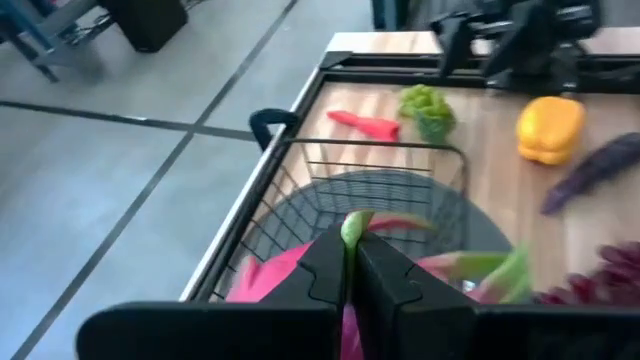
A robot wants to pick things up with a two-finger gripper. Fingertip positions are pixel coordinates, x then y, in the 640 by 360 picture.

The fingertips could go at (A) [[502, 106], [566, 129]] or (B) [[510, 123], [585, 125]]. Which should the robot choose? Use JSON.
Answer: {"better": "B", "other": "finger_hits_object"}

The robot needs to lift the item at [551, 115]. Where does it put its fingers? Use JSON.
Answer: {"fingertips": [[511, 122], [587, 141]]}

